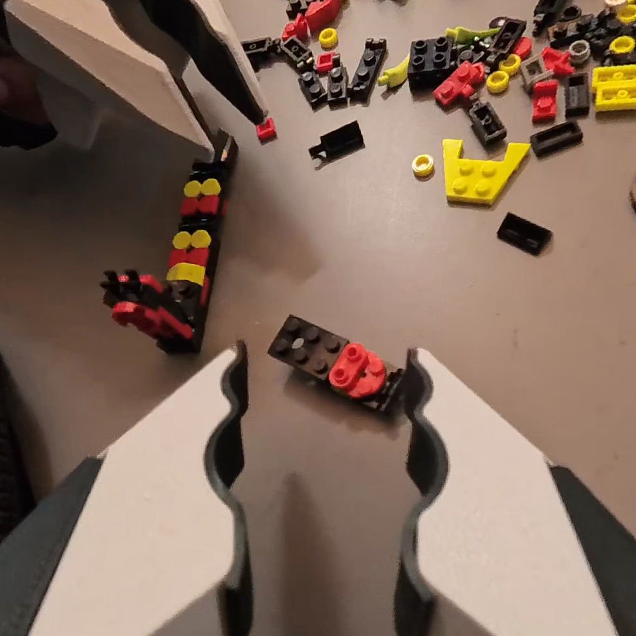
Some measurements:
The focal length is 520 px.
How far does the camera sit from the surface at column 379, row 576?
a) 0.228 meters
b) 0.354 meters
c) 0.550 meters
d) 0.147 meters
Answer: d) 0.147 meters
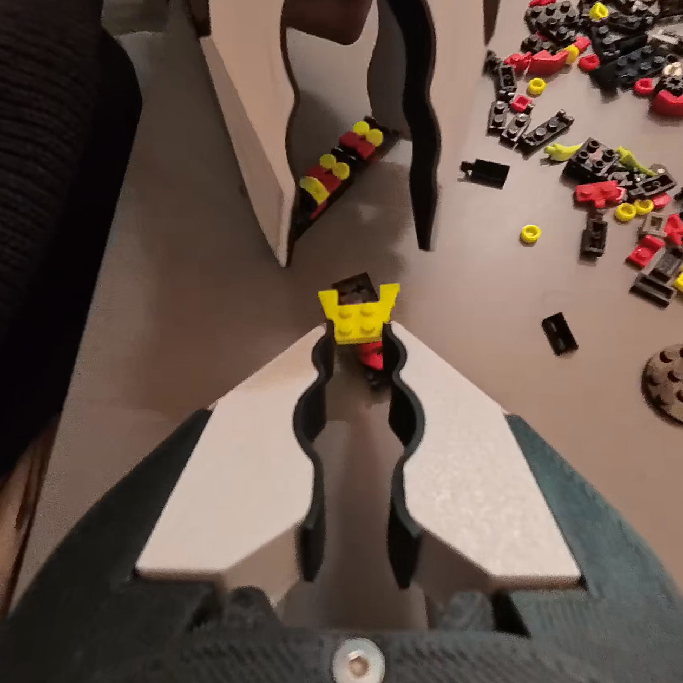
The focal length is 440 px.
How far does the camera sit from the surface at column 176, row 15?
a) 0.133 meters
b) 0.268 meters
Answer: b) 0.268 meters
